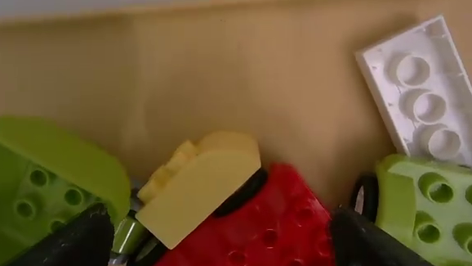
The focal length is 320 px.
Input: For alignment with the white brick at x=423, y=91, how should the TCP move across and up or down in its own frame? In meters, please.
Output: Right: 0.079 m and up: 0.024 m
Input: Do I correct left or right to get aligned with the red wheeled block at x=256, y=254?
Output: Right
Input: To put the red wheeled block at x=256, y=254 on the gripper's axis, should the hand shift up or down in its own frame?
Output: Down
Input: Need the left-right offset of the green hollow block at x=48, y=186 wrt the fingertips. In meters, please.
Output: Left: 0.064 m
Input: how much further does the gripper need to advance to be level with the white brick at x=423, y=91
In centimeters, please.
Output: Roughly 4.2 cm
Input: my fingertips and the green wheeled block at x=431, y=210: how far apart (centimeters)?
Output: Roughly 8.0 cm
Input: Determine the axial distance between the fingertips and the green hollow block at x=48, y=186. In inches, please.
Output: Roughly 0.9 in
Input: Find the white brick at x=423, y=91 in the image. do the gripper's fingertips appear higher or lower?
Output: Lower
